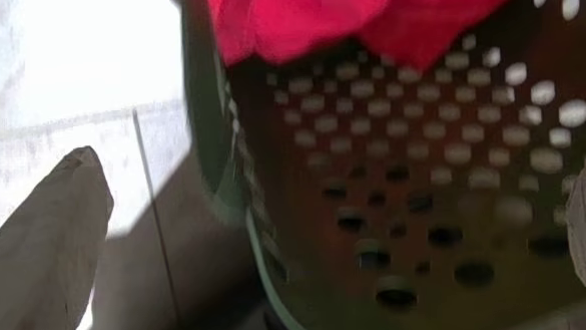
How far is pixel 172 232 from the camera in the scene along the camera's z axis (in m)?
0.556

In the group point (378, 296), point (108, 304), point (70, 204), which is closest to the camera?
point (70, 204)

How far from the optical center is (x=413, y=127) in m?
0.392

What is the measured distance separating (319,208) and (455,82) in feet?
0.472

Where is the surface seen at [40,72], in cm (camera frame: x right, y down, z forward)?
(-18.1, -6.5, 46.8)

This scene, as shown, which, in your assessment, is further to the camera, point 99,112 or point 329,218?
point 99,112

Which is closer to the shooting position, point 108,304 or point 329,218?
point 329,218

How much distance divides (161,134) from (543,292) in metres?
0.333

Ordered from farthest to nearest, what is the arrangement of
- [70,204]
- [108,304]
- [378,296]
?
[108,304]
[378,296]
[70,204]

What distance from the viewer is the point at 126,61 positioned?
0.486 m

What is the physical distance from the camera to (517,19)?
0.432m

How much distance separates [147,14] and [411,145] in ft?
0.726

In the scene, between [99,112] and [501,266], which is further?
[99,112]

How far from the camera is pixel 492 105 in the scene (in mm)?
399

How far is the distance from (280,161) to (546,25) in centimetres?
18.7

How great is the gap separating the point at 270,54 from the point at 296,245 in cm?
16.2

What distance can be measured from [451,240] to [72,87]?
0.303 metres

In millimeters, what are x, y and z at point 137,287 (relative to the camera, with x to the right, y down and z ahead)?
(-138, 108, 566)

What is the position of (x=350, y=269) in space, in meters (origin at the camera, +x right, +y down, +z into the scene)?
(0.026, 0.049, 0.302)

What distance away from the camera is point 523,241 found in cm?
30.2

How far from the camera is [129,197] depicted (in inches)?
21.01

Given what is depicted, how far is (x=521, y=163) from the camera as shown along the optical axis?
0.350 m

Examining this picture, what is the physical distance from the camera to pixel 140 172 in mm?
526
